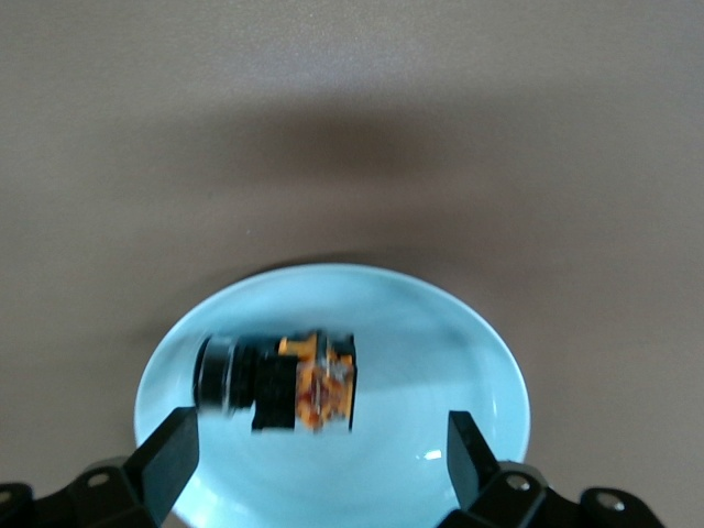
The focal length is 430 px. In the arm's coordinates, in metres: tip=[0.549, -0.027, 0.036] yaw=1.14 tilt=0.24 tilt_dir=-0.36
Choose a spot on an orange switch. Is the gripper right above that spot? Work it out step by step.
Orange switch: pixel (289, 381)
Spot straight below the gripper: (327, 394)
Error right in the picture ≈ -0.016 m
Error up in the picture ≈ 0.006 m
Picture right, in the arm's axes = (cos(yaw), sin(yaw)) = (cos(1.14), sin(1.14)) = (0.418, 0.909)
Picture up, in the arm's axes = (-sin(yaw), cos(yaw)) = (-0.909, 0.418)
Move = error right × picture right + error up × picture up = -0.016 × (0.418, 0.909) + 0.006 × (-0.909, 0.418) = (-0.012, -0.012) m
Target = tip + move = (0.549, -0.027) + (-0.012, -0.012) = (0.537, -0.039) m
Distance to move = √((-0.012)² + (-0.012)²) = 0.017 m
Lined up (within 0.02 m)? 0.017 < 0.02, so yes
